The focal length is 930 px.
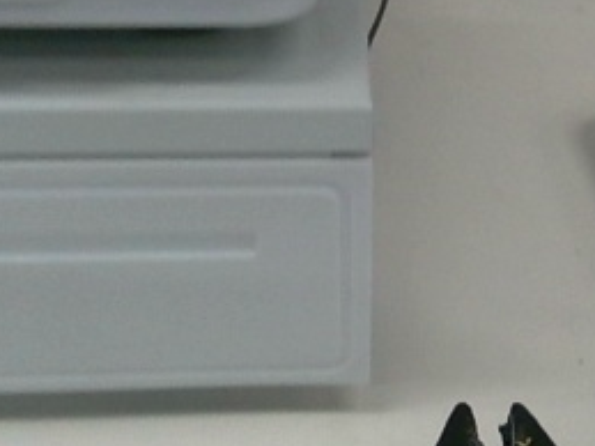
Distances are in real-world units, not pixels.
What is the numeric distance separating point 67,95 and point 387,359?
141 mm

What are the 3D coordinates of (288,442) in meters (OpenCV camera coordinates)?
(-0.002, 0.068, 0.288)

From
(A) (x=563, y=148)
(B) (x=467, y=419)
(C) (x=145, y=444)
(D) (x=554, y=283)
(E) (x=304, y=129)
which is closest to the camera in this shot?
(B) (x=467, y=419)

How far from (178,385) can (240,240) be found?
0.182 feet

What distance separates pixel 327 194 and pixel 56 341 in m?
0.092

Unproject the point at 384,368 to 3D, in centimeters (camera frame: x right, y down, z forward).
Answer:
(3.0, 5.0, 31.6)

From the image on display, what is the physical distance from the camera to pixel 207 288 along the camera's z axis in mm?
269

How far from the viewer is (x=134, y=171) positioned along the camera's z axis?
0.249 meters

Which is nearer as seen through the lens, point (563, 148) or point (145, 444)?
point (145, 444)

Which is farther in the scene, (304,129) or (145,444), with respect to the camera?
(145,444)

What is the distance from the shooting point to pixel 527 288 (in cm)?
35.2

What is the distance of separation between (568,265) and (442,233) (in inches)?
2.17

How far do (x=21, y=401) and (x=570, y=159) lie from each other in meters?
0.272

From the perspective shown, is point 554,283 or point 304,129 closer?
point 304,129

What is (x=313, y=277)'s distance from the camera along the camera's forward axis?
0.267 meters

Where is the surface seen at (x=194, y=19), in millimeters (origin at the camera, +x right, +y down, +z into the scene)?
(-25, -50, 234)

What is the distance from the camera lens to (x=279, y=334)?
278 millimetres

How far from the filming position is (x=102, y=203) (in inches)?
10.02

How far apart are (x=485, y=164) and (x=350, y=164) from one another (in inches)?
8.07

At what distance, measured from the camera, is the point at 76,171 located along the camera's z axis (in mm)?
249

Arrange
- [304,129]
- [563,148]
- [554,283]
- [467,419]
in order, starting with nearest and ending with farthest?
1. [467,419]
2. [304,129]
3. [554,283]
4. [563,148]

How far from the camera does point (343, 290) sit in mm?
270

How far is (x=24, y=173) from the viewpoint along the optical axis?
0.250 meters
